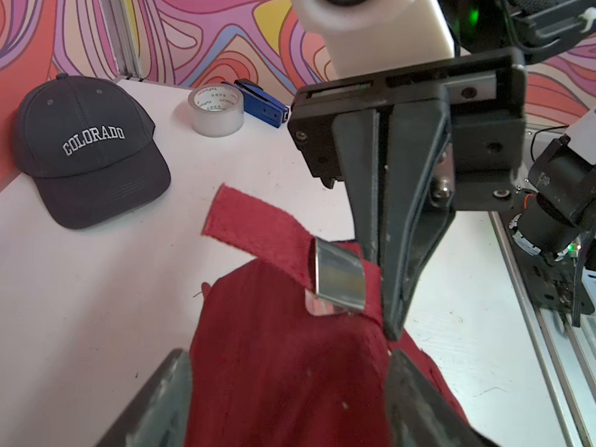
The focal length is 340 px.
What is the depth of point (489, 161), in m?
0.15
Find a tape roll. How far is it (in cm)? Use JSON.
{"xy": [214, 101], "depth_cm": 62.7}
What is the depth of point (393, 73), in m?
0.15
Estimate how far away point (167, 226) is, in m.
0.46
